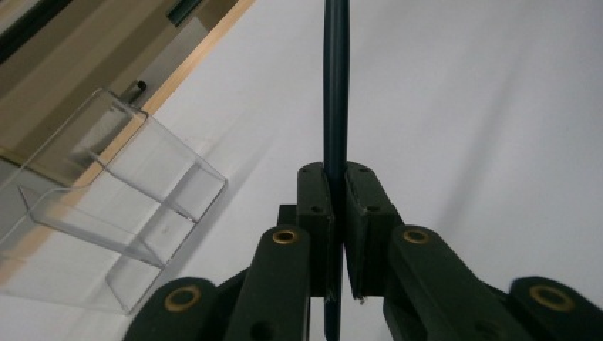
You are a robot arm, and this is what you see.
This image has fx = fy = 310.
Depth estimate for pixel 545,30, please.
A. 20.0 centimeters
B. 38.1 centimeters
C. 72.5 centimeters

A. 20.0 centimeters

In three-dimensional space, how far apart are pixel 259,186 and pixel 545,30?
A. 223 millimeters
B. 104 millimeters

A. 223 millimeters

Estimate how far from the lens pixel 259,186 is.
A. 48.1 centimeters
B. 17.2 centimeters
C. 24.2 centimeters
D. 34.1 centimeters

C. 24.2 centimeters

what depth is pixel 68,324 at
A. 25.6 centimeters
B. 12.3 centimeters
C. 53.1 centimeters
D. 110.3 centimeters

A. 25.6 centimeters

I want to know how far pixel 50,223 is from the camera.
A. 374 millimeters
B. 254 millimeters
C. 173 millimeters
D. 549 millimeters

C. 173 millimeters

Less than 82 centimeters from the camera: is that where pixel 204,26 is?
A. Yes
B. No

B. No

